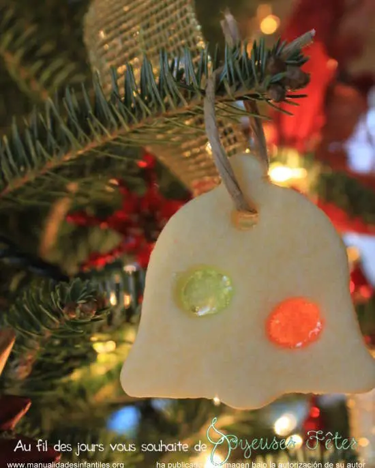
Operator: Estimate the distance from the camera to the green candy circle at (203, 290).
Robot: Maybe 0.223 metres.
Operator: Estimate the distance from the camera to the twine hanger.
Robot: Maybe 0.233 metres.
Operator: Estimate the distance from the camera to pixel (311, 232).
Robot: Maybe 0.224 metres.
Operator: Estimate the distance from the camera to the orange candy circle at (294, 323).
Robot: Maybe 0.221 metres.
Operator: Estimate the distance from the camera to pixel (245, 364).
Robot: Maybe 0.220 metres.
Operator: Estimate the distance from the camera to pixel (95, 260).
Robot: Maybe 0.330 metres.
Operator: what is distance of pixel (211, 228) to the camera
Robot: Around 0.227 metres.
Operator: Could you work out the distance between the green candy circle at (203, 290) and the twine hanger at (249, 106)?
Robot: 0.058 metres or so.
